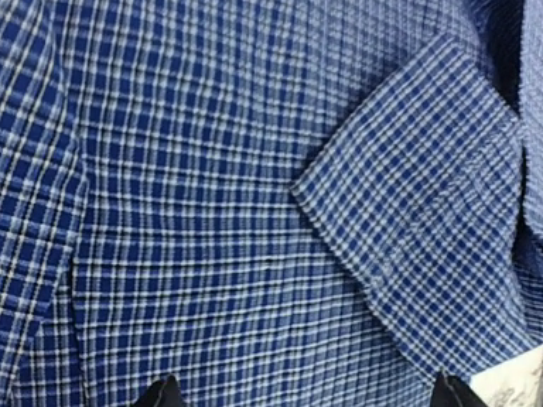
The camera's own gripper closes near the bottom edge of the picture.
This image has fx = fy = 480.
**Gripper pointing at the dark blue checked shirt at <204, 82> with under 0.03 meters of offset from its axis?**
No

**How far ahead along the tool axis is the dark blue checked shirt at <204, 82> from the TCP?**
7.6 centimeters

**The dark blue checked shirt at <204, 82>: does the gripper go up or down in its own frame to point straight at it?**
Up

